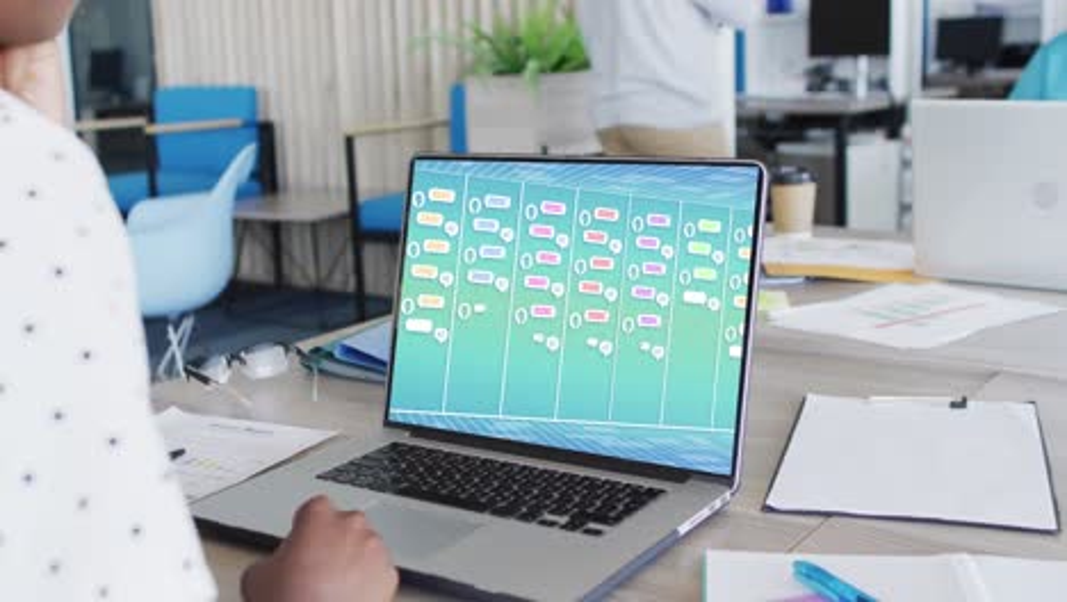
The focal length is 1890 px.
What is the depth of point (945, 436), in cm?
166.6
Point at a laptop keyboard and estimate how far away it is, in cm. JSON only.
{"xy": [495, 489], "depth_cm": 155.0}
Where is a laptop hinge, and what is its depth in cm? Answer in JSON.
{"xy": [557, 454], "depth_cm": 160.2}
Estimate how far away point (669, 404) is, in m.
1.566
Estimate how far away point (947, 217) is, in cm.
232.5
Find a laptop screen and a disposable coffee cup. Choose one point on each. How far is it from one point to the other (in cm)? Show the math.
Laptop screen: at (580, 304), depth: about 162.3 cm
Disposable coffee cup: at (792, 201), depth: about 268.8 cm
Difference across the image: about 35.7 cm
Depth difference = 268.8 - 162.3 = 106.5 cm
Total distance = sqrt(difference across the image^2 + depth difference^2) = sqrt(35.7^2 + 106.5^2) = 112.3 cm
